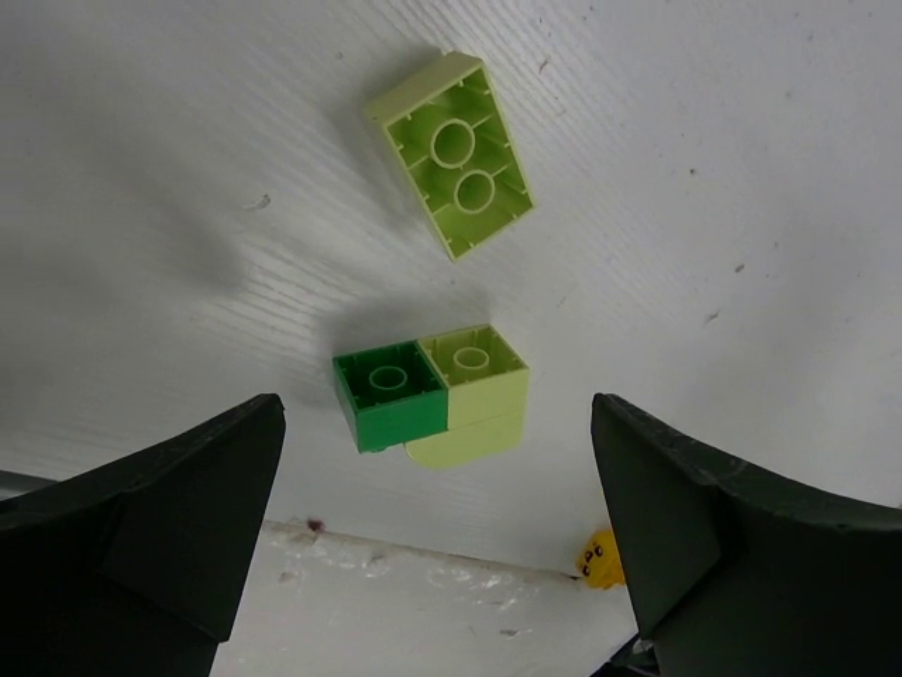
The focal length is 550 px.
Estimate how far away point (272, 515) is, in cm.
22.6
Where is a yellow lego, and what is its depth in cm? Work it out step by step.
Position in the image: (599, 564)
Opposite edges: (592, 537), (605, 589)
Size in pixels = √((605 - 592)² + (589 - 537)²) = 54 px
Real size ≈ 3.5 cm
Distance from the camera = focal length · real size / size in pixels = 550 · 3.5 / 54 = 35.6 cm
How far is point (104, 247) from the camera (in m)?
0.147
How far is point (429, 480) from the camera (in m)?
0.255
